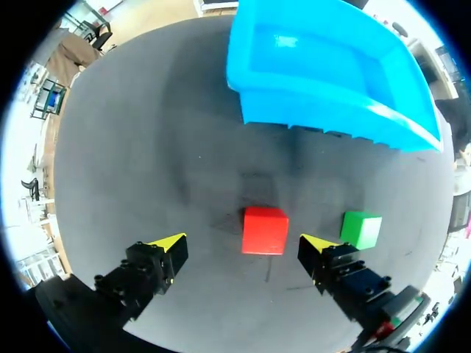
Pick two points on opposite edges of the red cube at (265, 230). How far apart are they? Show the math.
Physical size: about 3.0 cm
Edges: (243, 229), (287, 232)
Size in pixels = sqrt((287 - 243)^2 + (232 - 229)^2) = 44 px
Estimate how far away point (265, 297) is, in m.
0.129
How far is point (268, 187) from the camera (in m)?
0.125
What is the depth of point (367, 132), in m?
0.097
